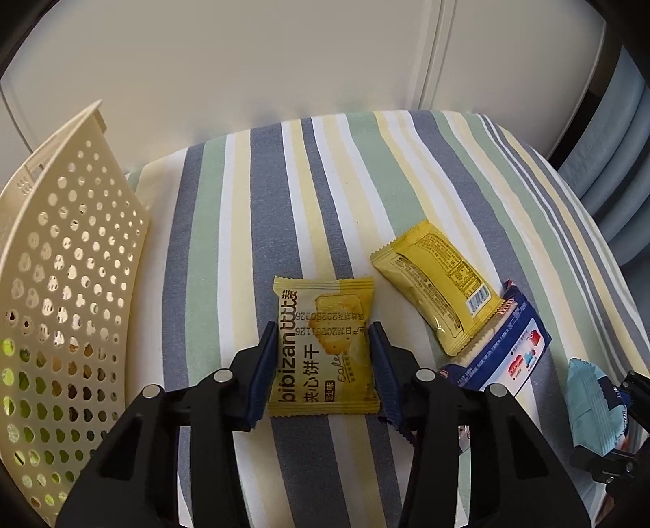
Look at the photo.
the point at (217, 72) range from camera - 14 centimetres.
the point at (239, 134) z distance from camera - 20 centimetres.
farther item, the point at (133, 318) vs the point at (327, 428) - The point at (133, 318).
the point at (396, 431) or the point at (216, 334) nearer camera - The point at (396, 431).
